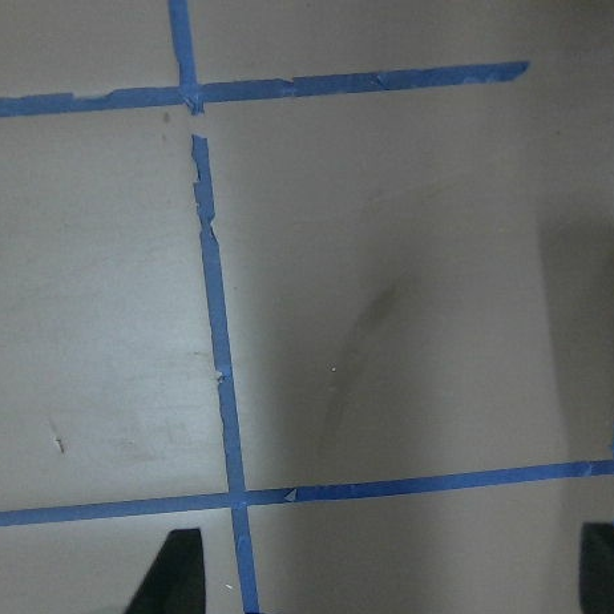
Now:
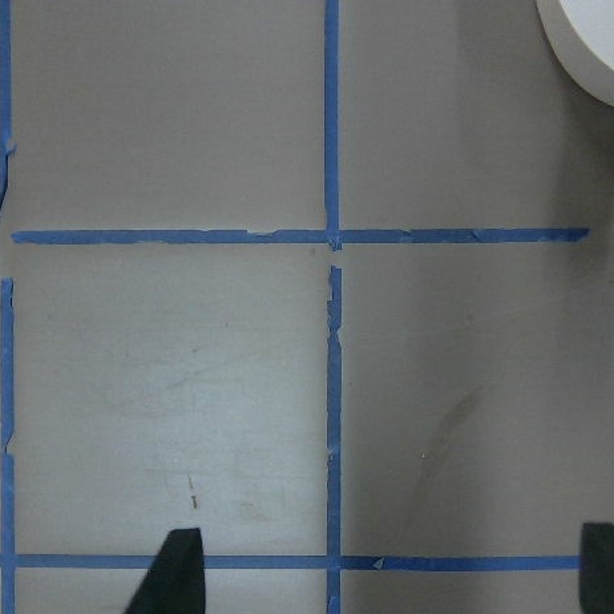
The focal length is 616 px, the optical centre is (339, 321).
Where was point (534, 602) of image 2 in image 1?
[473, 522]
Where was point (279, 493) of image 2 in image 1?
[163, 427]
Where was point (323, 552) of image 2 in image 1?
[224, 488]
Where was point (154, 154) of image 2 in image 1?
out of view
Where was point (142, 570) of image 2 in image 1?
[11, 527]
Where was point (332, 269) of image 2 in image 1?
[195, 139]
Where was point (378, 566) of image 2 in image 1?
[290, 499]
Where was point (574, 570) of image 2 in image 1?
[521, 485]
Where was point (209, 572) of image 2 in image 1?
[93, 522]
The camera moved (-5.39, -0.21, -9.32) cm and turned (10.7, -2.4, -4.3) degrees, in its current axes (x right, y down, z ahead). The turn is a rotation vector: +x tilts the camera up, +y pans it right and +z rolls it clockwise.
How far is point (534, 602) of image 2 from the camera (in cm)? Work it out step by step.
In image 1: (473, 522)
Lens distortion: small
Corrected for the turn = (473, 522) rotated by (-10.7, 2.4, 4.3) degrees = (492, 674)
Disparity in y = 674 - 602 = 72 px
Pixels from centre = 674 - 321 = 353 px
Depth = (focal length × move down - pixels from centre × move ahead) / disparity = (616 × (-0.21) - 353 × (-9.32)) / 72 = (-129.36 - (-3289.96)) / 72 = 3160.6 / 72 = 43.9 cm
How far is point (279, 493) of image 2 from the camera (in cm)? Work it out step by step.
In image 1: (163, 427)
Lens distortion: small
Corrected for the turn = (163, 427) rotated by (-10.7, 2.4, 4.3) degrees = (171, 535)
Disparity in x = 171 - 279 = -108 px
Pixels from centre = 171 - 339 = -168 px
Depth = (focal length × move right - pixels from centre × move ahead) / disparity = (616 × (-5.39) - (-168) × (-9.32)) / (-108) = (-3320.24 - 1565.76) / (-108) = -4886 / (-108) = 45.2 cm
